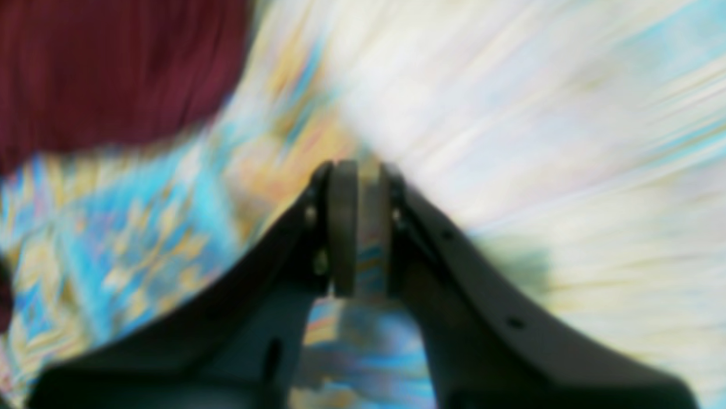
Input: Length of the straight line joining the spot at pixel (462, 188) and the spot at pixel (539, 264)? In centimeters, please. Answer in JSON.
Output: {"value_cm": 4.2}
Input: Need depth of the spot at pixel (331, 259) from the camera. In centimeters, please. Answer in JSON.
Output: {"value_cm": 9.8}
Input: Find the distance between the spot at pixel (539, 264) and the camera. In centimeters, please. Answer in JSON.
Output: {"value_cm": 12.5}
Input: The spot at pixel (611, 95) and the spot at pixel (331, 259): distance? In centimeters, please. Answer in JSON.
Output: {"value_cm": 12.2}
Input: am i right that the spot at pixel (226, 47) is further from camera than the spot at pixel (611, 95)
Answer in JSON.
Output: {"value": true}
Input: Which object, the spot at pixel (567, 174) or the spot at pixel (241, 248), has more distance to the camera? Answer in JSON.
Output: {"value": "spot at pixel (241, 248)"}
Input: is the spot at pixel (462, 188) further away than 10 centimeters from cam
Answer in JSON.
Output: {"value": true}
